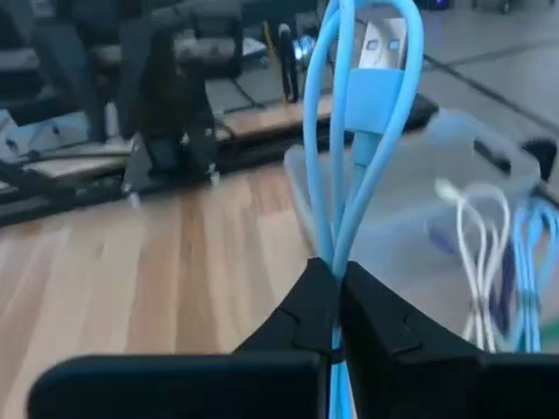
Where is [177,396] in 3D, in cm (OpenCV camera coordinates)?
(-1.0, 1.8, 3.6)

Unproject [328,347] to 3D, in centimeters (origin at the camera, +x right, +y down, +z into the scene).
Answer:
(0.8, 2.3, 6.1)

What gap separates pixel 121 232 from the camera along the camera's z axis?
452 mm

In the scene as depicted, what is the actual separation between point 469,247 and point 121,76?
10.70 inches

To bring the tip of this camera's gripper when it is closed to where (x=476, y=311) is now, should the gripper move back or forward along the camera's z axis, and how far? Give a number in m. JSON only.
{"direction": "forward", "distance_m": 0.120}

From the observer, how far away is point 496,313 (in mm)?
228

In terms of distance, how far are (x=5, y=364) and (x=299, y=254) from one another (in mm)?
272

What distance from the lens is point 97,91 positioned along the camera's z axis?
0.257 metres

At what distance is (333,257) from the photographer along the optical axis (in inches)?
3.81

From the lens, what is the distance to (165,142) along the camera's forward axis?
47.8 centimetres

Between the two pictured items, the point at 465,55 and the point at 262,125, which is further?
the point at 465,55

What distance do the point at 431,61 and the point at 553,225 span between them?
333.2cm

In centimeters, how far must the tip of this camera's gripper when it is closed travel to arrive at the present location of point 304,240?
28.1

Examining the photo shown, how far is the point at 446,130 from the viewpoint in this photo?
38.2cm

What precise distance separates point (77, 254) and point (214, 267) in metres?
0.170

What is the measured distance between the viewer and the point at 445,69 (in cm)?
293.8

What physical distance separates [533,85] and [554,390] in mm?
3118

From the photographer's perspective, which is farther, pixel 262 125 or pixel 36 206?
pixel 262 125

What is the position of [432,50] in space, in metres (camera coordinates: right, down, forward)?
(1.366, -1.417, 3.284)

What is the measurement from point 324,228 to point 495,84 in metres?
3.054

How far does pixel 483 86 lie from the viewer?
2.583m

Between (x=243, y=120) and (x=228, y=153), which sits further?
(x=243, y=120)

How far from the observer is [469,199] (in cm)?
26.8

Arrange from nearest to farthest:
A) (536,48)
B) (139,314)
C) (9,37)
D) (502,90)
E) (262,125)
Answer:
(9,37), (139,314), (262,125), (502,90), (536,48)

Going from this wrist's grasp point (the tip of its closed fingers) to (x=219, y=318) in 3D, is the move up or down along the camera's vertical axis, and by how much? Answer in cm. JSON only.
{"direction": "down", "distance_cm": 7.6}

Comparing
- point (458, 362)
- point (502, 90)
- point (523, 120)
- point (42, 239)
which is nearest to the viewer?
point (458, 362)

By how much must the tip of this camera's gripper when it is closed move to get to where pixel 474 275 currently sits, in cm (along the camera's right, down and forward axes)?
(11.0, 2.4, 12.9)
